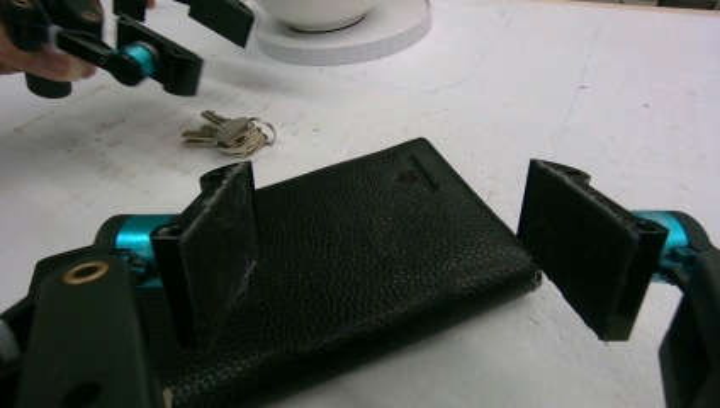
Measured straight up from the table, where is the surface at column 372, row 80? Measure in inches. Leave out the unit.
0.0
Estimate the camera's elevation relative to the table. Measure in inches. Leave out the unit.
5.1
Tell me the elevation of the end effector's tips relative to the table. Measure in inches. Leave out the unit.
1.8
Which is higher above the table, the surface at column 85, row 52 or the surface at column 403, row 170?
surface at column 85, row 52
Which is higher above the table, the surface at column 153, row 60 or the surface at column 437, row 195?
surface at column 153, row 60
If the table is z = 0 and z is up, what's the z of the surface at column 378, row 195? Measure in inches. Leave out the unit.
0.6
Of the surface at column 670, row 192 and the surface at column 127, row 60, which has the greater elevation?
surface at column 127, row 60
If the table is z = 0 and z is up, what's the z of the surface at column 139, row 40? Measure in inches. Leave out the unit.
2.8
